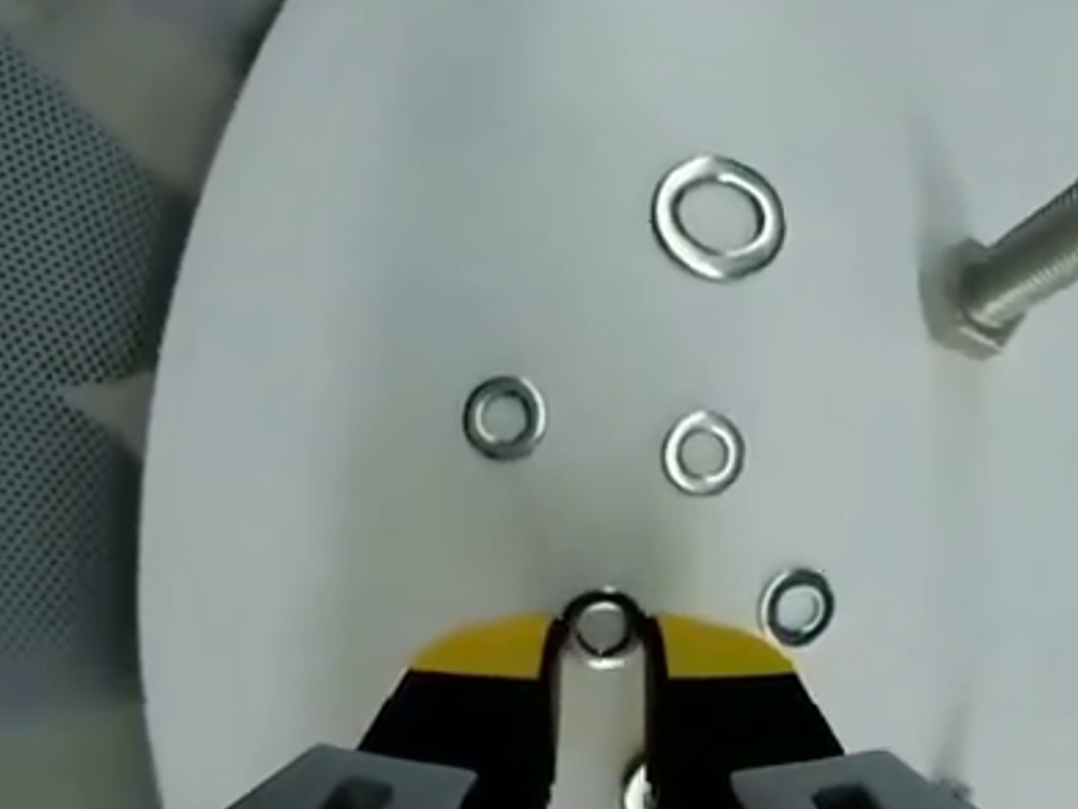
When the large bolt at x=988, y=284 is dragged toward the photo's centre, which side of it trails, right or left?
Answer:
right
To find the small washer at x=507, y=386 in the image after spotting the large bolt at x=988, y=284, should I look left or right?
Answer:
left
